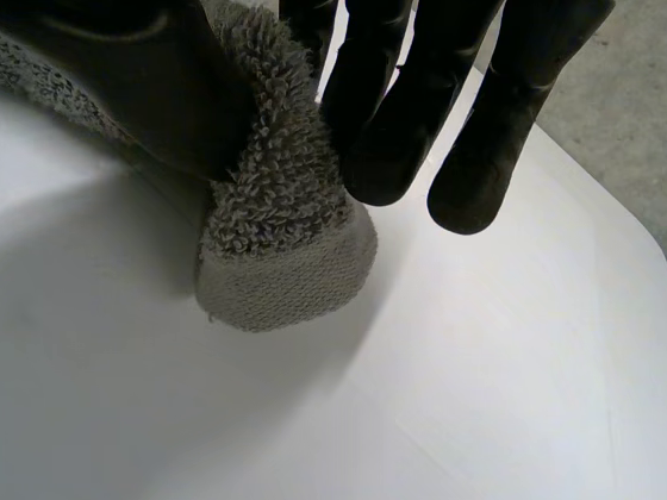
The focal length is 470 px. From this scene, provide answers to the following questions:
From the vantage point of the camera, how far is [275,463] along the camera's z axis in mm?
117

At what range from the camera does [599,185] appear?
1.917 ft

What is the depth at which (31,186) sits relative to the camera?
0.384 feet

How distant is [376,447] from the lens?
0.139 meters

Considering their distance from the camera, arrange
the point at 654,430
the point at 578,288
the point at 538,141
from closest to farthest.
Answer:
the point at 654,430, the point at 578,288, the point at 538,141

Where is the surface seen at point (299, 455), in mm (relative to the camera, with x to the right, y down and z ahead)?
(-9, 53, 122)

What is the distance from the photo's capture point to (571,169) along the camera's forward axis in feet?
1.778

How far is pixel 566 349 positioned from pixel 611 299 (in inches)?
4.62

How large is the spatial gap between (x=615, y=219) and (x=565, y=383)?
356 mm

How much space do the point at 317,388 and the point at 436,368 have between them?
57 mm

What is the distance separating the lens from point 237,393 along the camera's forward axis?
12.1 cm

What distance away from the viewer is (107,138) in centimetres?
14.1

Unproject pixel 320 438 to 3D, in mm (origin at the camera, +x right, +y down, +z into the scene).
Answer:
(-3, 51, 129)

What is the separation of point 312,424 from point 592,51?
1.893ft

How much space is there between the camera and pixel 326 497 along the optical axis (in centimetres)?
12.0

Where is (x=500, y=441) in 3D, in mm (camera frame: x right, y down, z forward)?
(60, 69, 173)

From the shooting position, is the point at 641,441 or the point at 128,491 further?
the point at 641,441

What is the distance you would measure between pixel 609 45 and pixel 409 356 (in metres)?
0.530

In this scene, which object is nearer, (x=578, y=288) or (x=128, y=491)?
(x=128, y=491)

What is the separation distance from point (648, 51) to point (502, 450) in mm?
534

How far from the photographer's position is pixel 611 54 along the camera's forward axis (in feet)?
1.741

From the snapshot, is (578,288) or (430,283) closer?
(430,283)

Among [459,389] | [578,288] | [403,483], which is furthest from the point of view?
[578,288]
